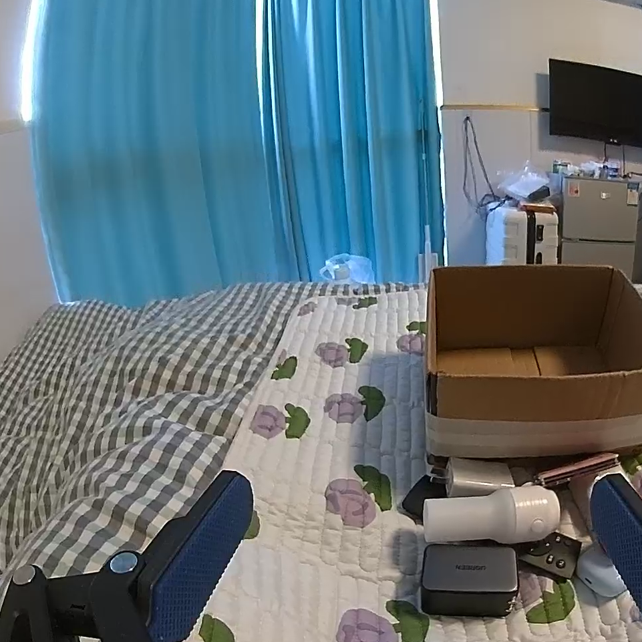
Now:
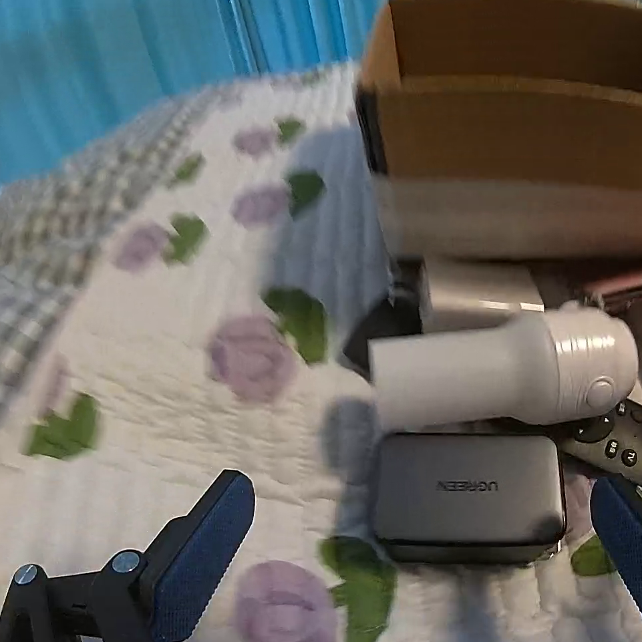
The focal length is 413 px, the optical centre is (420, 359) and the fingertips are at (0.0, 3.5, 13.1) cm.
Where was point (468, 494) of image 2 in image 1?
[470, 571]
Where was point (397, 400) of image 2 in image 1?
[435, 530]
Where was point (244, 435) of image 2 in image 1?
[346, 543]
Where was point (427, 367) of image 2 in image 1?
[451, 514]
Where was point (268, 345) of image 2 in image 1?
[360, 497]
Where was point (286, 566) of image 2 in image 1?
[368, 611]
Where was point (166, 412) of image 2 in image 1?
[300, 525]
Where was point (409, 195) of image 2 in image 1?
[446, 425]
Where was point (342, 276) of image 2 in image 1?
[399, 463]
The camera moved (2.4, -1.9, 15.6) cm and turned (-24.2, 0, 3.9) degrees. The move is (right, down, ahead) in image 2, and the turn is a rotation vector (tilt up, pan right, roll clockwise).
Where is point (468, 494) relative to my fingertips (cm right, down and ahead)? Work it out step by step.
Same point in image 1: (470, 571)
Lens distortion: too large to triangulate
Estimated depth ≈ 12.9 cm
Right of the camera ≈ 1.6 cm
Down from the camera ≈ 4.4 cm
From the fingertips = (right, down, depth) − fingertips = (1.6, 4.4, 12.9) − (0.0, 3.5, 13.1) = (1.6, 0.9, -0.2) cm
Between the fingers? yes
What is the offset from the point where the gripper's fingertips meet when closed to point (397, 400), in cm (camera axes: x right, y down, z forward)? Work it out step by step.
Same point in image 1: (435, 530)
Lens distortion: too large to triangulate
Estimated depth ≈ 13.7 cm
Right of the camera = (x − centre x) × depth / focal length = (397 − 420) × 13.7 / 413 = -0.8 cm
Down from the camera = (y − centre y) × depth / focal length = (400 − 359) × 13.7 / 413 = 1.4 cm
From the fingertips = (right, down, depth) − fingertips = (-0.8, 1.4, 13.7) − (0.0, 3.5, 13.1) = (-0.8, -2.1, 0.6) cm
Between the fingers? no
